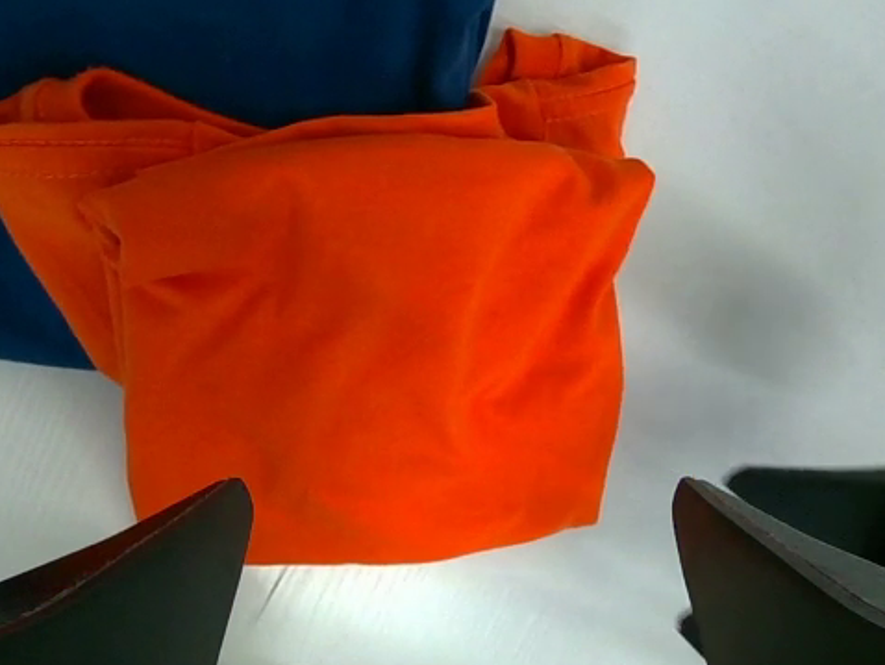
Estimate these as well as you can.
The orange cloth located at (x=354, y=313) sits 9.5 cm from the gripper's fingertips.
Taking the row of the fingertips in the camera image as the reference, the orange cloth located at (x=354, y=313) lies above it.
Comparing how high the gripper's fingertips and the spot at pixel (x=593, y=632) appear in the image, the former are higher.
